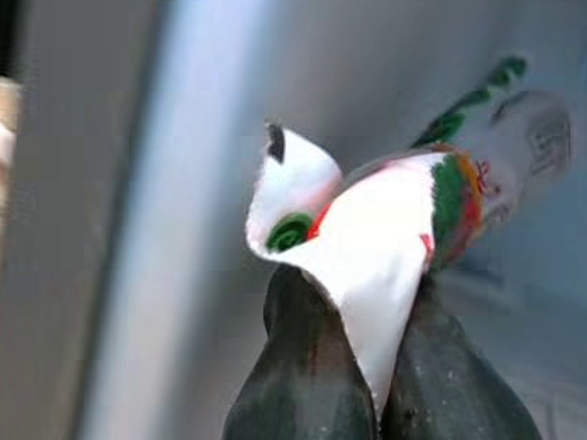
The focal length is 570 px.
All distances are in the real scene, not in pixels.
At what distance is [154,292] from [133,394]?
0.02m

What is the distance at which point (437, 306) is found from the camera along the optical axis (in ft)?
0.23

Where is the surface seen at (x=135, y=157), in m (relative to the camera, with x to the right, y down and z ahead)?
(-0.024, -0.009, 0.087)

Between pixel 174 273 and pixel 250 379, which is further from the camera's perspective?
pixel 174 273

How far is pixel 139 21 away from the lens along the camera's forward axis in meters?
0.08

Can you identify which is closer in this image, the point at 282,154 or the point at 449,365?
the point at 449,365

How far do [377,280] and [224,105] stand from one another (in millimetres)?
36

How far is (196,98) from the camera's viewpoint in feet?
0.28

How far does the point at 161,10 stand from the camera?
0.08 m

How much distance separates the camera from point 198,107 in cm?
8.5

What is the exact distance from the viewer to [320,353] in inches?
2.49

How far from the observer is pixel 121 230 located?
90 millimetres

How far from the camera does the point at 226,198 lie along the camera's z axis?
8.9 cm

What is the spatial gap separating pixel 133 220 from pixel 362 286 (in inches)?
1.56

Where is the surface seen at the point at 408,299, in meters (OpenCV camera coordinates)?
(0.014, 0.010, 0.070)

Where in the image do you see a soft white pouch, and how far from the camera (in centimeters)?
(387, 227), 8.0 centimeters

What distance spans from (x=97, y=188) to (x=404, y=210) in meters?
0.05
